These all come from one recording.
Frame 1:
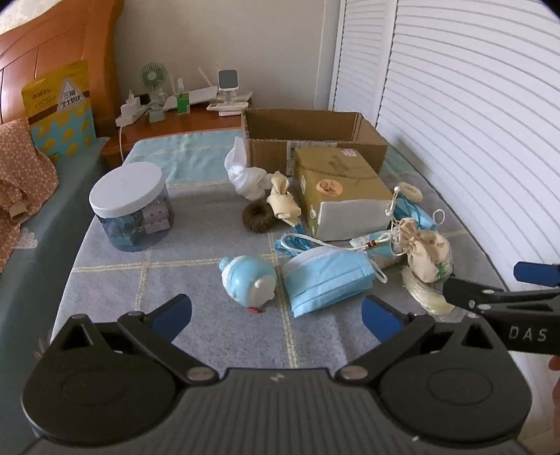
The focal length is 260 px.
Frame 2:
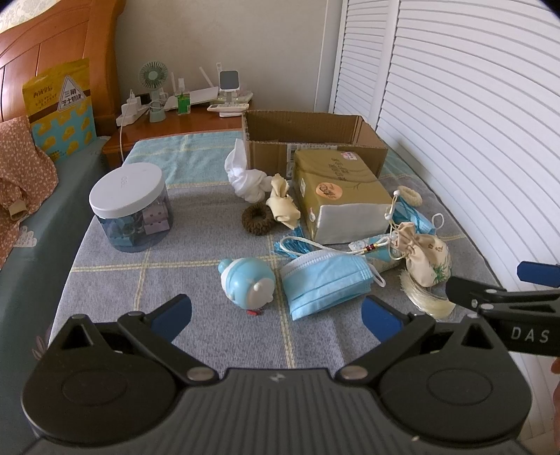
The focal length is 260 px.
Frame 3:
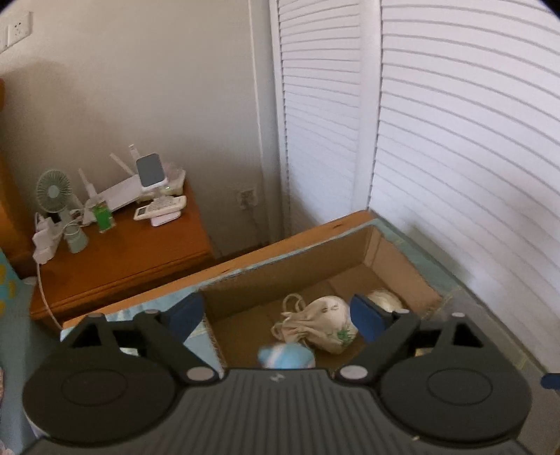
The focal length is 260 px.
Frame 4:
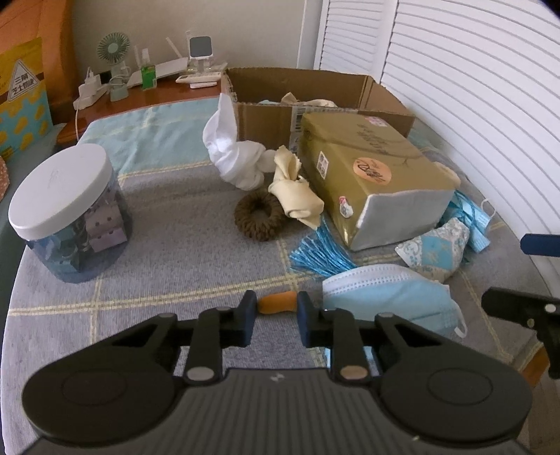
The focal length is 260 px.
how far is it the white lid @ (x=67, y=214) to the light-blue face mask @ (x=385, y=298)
19.8 centimetres
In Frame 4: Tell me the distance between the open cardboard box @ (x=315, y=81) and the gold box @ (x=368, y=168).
24.0 centimetres
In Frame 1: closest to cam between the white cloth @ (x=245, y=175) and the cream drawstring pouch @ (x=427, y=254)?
The cream drawstring pouch
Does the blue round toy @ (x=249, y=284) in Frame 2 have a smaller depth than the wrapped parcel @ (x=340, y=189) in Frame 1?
Yes
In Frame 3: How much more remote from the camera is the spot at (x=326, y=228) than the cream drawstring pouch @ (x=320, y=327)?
16.8 centimetres
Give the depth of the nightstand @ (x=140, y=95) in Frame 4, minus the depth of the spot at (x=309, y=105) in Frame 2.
-44.4 centimetres
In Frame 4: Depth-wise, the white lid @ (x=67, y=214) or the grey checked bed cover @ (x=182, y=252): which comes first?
The white lid
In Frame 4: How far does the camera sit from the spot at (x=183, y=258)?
18.6 centimetres
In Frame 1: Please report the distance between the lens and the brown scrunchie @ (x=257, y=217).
32.1 centimetres
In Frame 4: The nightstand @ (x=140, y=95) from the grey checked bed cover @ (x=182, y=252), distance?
63.3 centimetres
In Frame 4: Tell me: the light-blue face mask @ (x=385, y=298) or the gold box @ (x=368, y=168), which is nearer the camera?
The light-blue face mask
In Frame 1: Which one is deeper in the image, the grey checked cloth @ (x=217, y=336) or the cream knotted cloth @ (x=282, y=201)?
The cream knotted cloth
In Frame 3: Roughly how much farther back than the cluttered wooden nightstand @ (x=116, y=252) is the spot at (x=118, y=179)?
19.3 centimetres
